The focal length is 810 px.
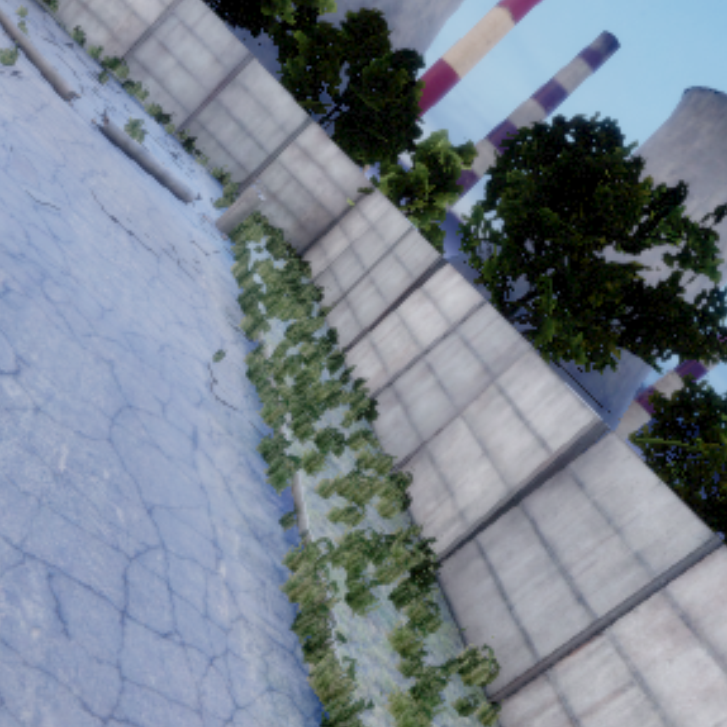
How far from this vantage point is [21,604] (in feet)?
17.3

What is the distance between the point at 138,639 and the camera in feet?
20.0

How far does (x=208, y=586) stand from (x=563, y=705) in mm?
5714

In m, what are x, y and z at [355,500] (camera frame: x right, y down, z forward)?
(-0.20, 2.15, 13.13)

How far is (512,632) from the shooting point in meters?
12.3

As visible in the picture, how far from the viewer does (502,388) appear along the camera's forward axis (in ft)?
52.4

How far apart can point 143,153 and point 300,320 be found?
5425 millimetres

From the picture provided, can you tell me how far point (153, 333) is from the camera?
36.7 ft

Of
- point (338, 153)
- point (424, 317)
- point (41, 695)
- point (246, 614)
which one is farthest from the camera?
point (338, 153)

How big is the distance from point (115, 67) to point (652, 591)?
22412mm

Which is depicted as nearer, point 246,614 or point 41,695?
point 41,695

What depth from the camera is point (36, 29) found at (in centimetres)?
2052

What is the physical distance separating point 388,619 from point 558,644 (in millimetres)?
2464

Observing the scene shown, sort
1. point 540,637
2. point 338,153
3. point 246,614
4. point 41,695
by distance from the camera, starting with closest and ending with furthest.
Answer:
point 41,695 < point 246,614 < point 540,637 < point 338,153

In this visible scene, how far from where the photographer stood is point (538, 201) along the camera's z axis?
20.6m

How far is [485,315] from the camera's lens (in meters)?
18.5

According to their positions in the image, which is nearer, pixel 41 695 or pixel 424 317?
pixel 41 695

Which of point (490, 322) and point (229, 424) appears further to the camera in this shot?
point (490, 322)

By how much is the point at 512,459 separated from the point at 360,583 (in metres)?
5.30

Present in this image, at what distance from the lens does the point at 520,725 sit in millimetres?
11235

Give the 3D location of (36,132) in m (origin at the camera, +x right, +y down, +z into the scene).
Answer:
(-5.81, -4.11, 13.51)

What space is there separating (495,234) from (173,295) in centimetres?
1258

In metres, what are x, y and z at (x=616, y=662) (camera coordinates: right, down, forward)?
(3.08, 3.73, 10.98)
